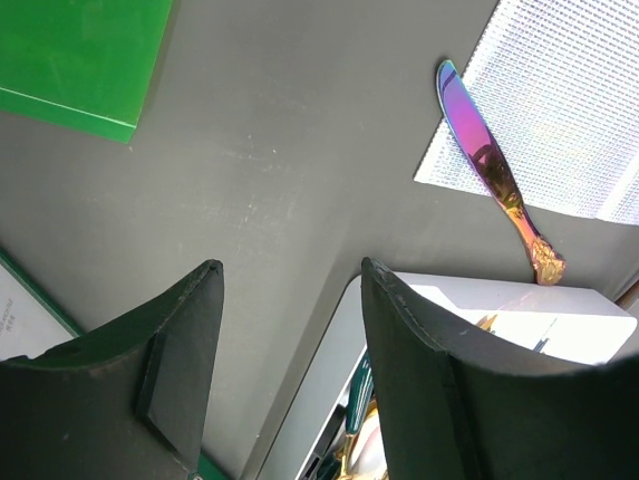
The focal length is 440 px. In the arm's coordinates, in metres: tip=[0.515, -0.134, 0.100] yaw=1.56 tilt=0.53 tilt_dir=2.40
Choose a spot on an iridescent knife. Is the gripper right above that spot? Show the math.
Iridescent knife: at (472, 133)
Spot straight below the gripper: (236, 184)
Gap right in the image ≈ 0.134 m
Gap up in the image ≈ 0.011 m
Image right, in the arm's axes = (cos(yaw), sin(yaw)) = (cos(1.56), sin(1.56)) = (0.011, 1.000)
Image up, in the arm's axes = (-sin(yaw), cos(yaw)) = (-1.000, 0.011)
Move = gap right × image right + gap up × image up = 0.134 × (0.011, 1.000) + 0.011 × (-1.000, 0.011) = (-0.010, 0.134) m
New position = tip + move = (0.515, -0.134) + (-0.010, 0.134) = (0.505, 0.000) m
Distance to move = √((-0.010)² + 0.134²) = 0.134 m
Lined up (within 0.02 m)? 0.134 ≥ 0.02, so no
